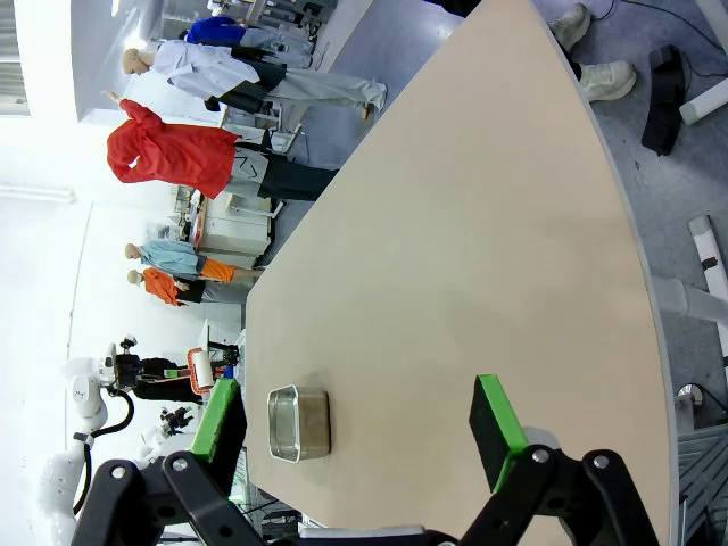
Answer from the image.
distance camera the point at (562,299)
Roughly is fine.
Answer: 28 centimetres
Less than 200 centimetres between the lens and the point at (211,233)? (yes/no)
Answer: No
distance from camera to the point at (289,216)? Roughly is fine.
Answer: 442 centimetres
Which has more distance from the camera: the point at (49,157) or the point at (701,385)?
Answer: The point at (49,157)
